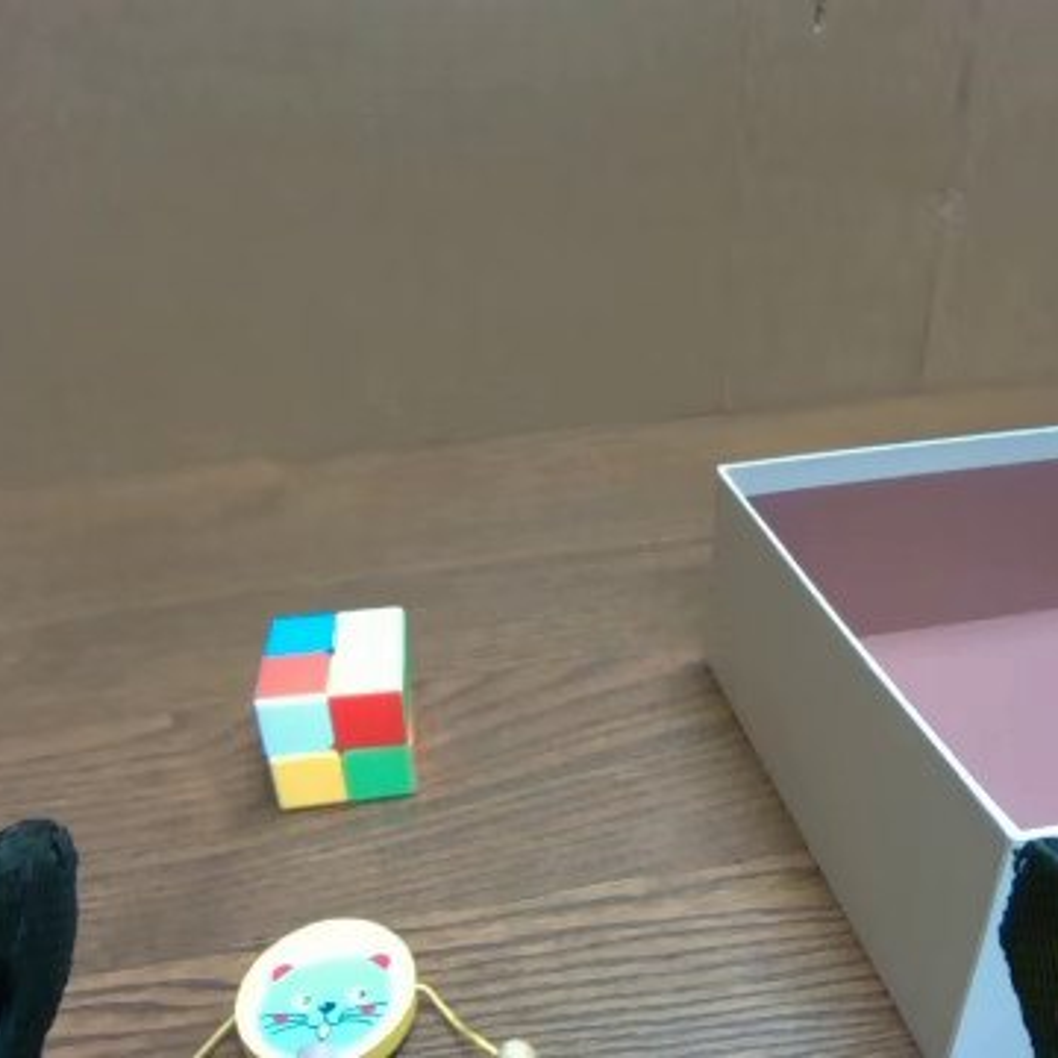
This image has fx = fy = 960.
Which way should the cube at x=330, y=677 be pushed to move it toward the nearest side edge of the photo, right or left?
Answer:
left
From which side should air be blown at the cube at x=330, y=677 to move it toward the photo's middle, right or left?
Answer:
left
